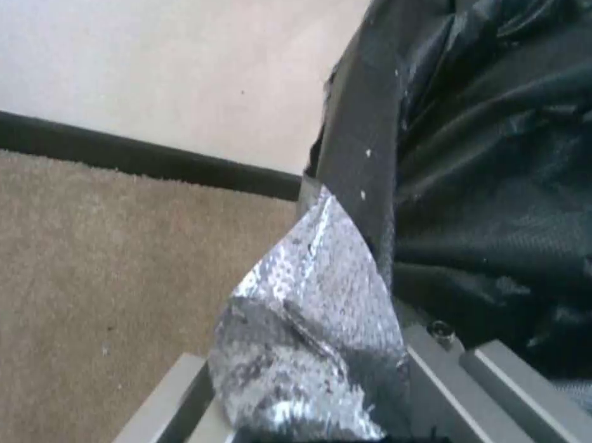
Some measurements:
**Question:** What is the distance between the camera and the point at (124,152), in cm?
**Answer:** It's about 48.1 cm away.

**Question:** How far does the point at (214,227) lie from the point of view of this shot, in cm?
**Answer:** Its depth is about 54.4 cm.

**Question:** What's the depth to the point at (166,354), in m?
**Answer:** Somewhere near 0.430 m.

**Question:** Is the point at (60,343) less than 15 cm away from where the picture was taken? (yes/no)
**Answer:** No

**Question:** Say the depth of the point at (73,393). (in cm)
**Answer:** It's about 36.7 cm away.

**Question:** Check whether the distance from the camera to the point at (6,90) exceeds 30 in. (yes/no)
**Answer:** No

